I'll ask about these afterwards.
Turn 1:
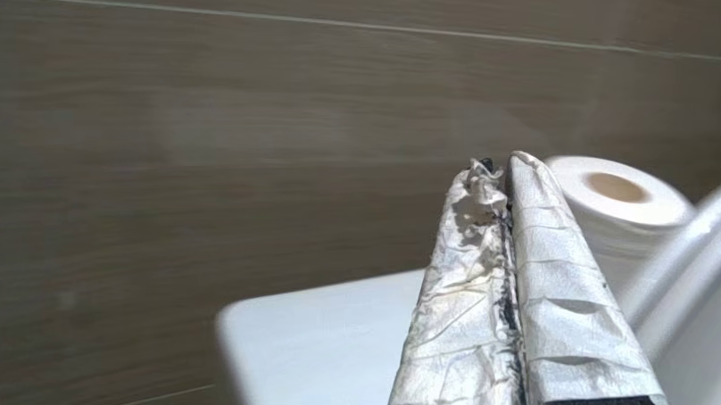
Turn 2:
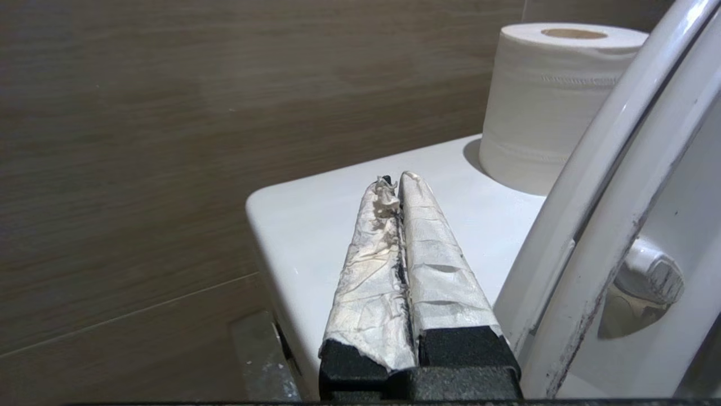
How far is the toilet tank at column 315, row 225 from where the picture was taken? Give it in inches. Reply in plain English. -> Around 9.4 inches.
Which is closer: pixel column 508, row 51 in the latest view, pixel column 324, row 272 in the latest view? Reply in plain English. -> pixel column 324, row 272 in the latest view
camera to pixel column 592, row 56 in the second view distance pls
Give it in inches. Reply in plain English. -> Close to 8.4 inches.
